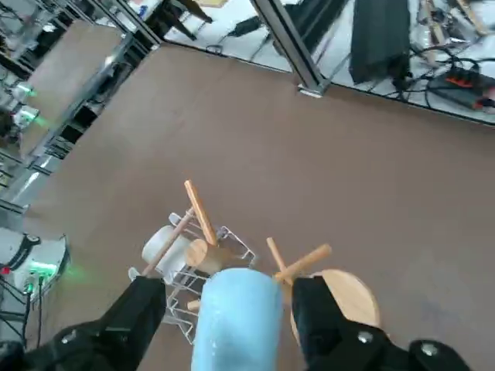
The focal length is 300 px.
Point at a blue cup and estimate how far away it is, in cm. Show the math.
Location: (238, 321)
Endpoints: (198, 316), (280, 327)
Apparent span = sqrt((280 - 198)^2 + (327 - 316)^2) = 83 px
Physical span ≈ 6.6 cm
Depth = focal length * physical span / apparent span = 300 * 6.6 / 83 = 23.9 cm
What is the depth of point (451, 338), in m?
0.40
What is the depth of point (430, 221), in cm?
47.9
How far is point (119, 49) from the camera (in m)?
2.10
